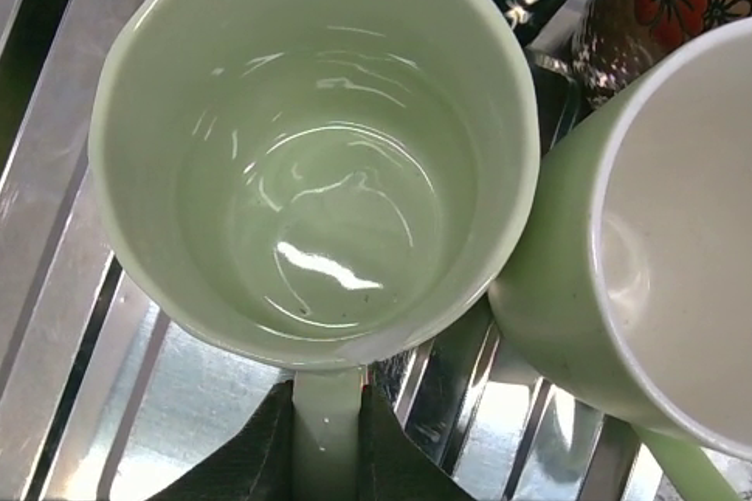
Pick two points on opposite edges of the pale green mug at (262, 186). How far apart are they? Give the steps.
Actual span ~ 8.2 cm
Endpoints: (96, 96), (474, 301)
Span in the image = sqrt((474 - 96)**2 + (301 - 96)**2) = 430 px
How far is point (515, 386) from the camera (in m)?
0.207
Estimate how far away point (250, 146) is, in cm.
15.6
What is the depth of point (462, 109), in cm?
13.7
